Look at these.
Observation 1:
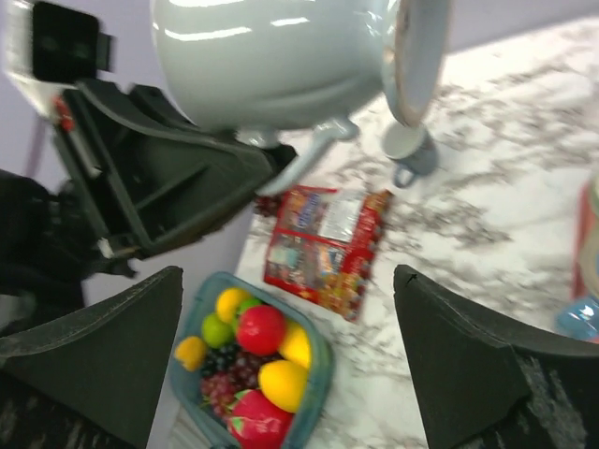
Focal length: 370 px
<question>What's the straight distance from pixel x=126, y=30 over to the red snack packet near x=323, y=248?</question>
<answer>0.548 m</answer>
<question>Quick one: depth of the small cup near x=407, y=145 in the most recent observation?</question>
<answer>0.525 m</answer>
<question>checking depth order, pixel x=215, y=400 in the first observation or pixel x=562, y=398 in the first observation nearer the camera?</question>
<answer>pixel x=562, y=398 in the first observation</answer>
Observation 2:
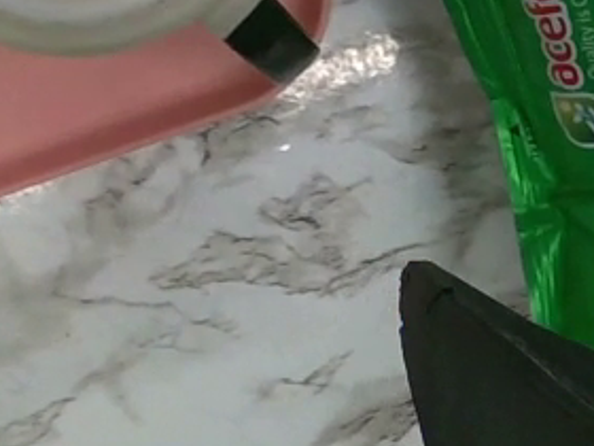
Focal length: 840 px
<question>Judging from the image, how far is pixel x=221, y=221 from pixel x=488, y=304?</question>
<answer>0.152 m</answer>
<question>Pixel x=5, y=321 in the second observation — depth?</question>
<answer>0.262 m</answer>
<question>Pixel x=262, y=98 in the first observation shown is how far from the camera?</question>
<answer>0.135 m</answer>
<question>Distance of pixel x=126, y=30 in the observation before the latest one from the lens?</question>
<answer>0.682 m</answer>
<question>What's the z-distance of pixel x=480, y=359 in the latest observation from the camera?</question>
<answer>0.112 m</answer>
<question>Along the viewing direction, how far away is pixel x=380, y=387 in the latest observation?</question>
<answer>0.305 m</answer>
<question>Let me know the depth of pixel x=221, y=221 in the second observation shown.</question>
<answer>0.266 m</answer>
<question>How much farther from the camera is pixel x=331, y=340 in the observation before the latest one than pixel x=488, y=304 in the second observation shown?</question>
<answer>0.475 m</answer>
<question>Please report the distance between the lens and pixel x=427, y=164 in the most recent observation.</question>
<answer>0.274 m</answer>
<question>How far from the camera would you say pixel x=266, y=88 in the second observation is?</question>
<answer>0.239 m</answer>
